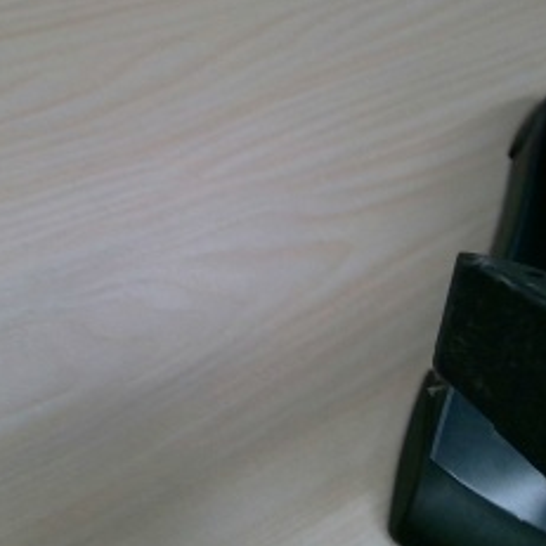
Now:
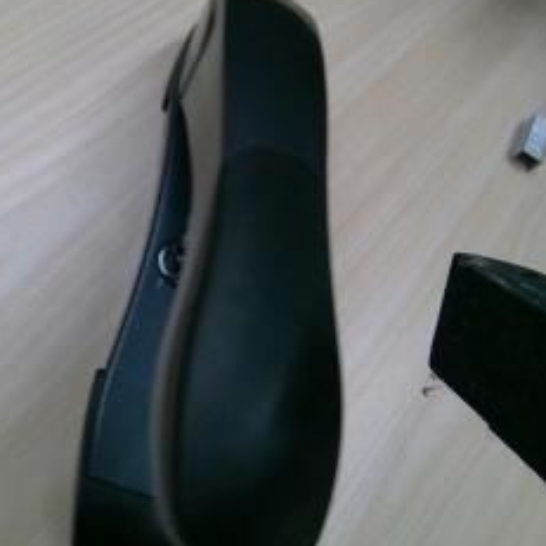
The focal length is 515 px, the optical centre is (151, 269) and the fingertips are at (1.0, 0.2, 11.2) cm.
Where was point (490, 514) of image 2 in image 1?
out of view
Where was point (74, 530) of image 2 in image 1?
[391, 508]
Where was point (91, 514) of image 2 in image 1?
[426, 498]
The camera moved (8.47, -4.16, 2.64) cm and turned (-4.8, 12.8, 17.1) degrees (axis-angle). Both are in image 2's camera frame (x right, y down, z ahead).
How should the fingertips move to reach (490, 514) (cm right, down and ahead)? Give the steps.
In image 1: out of view, so can't triangulate
Depth by eye: about 19.8 cm
Right of the camera: about 13.2 cm
Down from the camera: about 9.5 cm
Offset = (right, down, depth) - fingertips = (13.2, 9.5, 19.8) - (1.0, 0.2, 11.2) = (12.2, 9.3, 8.6) cm
Between the fingers? no
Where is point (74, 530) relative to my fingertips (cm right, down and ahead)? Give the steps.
In image 1: (391, 508)
Lens distortion: small
With the camera's turn undone = (391, 508) rotated by (4.8, -12.8, -17.1) degrees = (305, 385)
Parallax in x = 305 - 74 = 231 px
Pixels from centre = 305 - 151 = 154 px
Depth = (focal length * move right - pixels from centre * move ahead) / parallax = (515 * 8.47 - 154 * 2.64) / 231 = (4362.05 - 406.56) / 231 = 3955.49 / 231 = 17.1 cm
Right of the camera = (x - centre x) * depth / focal length = (74 - 151) * 17.1 / 515 = -2.6 cm
Down from the camera = (y - centre y) * depth / focal length = (530 - 269) * 17.1 / 515 = 8.7 cm
Offset = (right, down, depth) - fingertips = (-2.6, 8.7, 17.1) - (1.0, 0.2, 11.2) = (-3.6, 8.5, 5.9) cm
Between the fingers? no
